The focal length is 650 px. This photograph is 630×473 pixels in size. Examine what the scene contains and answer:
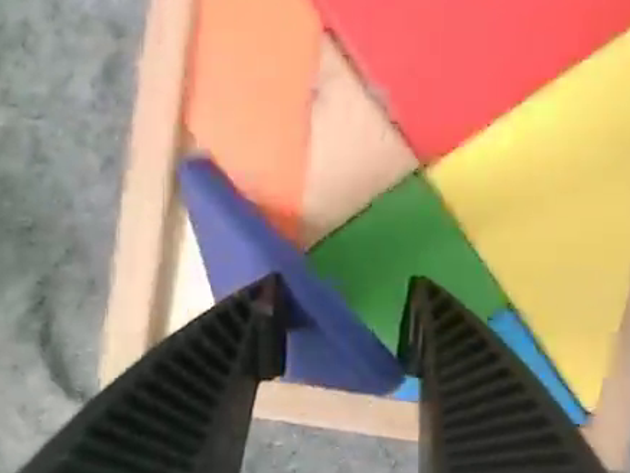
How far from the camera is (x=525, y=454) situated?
8.6cm

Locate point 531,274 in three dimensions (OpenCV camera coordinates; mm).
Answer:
(49, 9, 149)

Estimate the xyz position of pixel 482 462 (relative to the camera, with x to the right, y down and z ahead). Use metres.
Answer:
(0.021, 0.028, 0.085)

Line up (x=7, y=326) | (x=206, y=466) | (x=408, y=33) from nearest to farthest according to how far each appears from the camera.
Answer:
(x=206, y=466)
(x=408, y=33)
(x=7, y=326)

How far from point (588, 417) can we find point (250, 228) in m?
0.090

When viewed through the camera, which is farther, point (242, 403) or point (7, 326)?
point (7, 326)

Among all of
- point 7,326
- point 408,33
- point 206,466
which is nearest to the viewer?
point 206,466

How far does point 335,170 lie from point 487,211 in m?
0.035

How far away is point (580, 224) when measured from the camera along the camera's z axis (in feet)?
0.479

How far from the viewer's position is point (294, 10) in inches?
5.50

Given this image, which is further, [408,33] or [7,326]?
[7,326]

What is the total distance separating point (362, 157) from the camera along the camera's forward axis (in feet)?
0.478

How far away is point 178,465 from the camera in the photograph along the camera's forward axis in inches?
3.35

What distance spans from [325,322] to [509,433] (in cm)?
4.1

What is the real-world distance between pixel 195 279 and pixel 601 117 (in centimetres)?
9.9

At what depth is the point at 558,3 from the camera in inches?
5.36

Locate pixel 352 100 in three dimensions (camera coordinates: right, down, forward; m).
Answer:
(0.008, -0.030, 0.143)

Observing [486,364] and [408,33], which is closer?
[486,364]

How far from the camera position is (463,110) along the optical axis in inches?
5.57

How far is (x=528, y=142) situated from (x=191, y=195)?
7.6cm

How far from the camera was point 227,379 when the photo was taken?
0.101 m

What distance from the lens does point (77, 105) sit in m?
0.150

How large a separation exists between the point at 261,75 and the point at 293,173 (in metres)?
0.023
